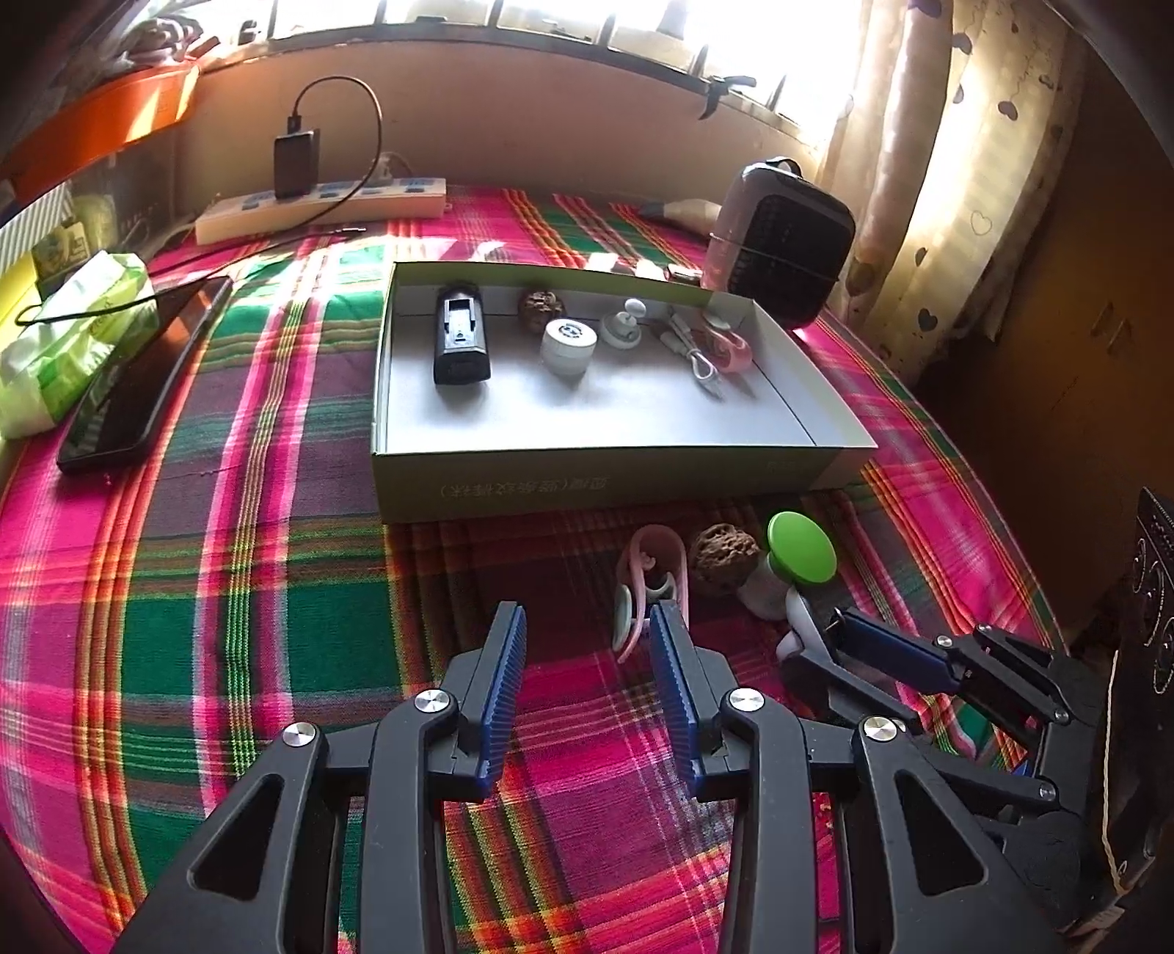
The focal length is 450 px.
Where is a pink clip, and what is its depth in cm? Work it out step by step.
Position in the image: (654, 548)
Edge pixels: (615, 594), (687, 594)
Size in pixels = 687 - 615 = 72 px
Actual size ≈ 2.4 cm
Distance = focal length * actual size / size in pixels = 450 * 2.4 / 72 = 15.0 cm
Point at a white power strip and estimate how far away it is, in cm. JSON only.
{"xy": [258, 213], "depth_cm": 26.3}
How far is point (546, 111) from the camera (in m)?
0.402
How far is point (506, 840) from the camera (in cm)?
9.9
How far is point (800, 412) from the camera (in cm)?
25.9
